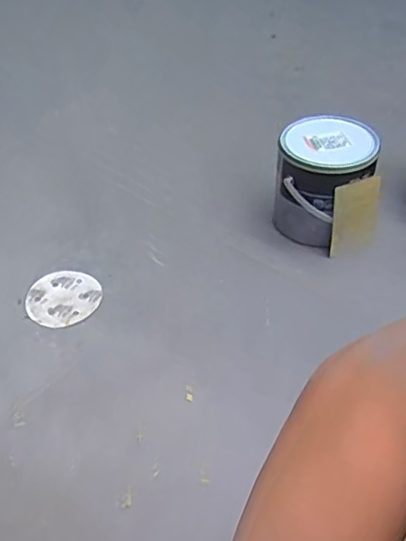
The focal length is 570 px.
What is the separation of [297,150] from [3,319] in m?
0.550

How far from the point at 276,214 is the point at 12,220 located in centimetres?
51.1

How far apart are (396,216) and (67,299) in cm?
57.6

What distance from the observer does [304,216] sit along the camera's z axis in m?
0.979

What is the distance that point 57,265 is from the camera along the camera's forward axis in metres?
0.999

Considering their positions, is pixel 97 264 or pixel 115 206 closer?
pixel 97 264

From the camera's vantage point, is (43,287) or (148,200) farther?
(148,200)

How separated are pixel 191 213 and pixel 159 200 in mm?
105

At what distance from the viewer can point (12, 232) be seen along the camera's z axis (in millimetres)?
1087

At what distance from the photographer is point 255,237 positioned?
1018 millimetres

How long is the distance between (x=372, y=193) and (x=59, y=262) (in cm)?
53.7

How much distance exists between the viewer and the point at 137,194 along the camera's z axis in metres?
1.152

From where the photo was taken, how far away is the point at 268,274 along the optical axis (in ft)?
3.250

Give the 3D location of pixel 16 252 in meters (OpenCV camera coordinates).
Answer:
(-0.341, -0.032, 1.036)

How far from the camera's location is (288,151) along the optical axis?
960mm

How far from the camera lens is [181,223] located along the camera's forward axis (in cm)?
103.3

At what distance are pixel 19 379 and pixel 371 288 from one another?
0.596 metres

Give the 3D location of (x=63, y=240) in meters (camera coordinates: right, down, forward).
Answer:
(-0.261, -0.056, 1.065)

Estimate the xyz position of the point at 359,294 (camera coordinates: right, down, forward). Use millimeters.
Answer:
(267, 42, 994)

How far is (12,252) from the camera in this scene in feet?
3.395

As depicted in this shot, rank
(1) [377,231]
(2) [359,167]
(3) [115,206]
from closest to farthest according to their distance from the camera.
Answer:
(2) [359,167]
(1) [377,231]
(3) [115,206]

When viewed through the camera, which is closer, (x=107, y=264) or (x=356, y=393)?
(x=356, y=393)

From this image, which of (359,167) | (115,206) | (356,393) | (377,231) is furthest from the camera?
(115,206)
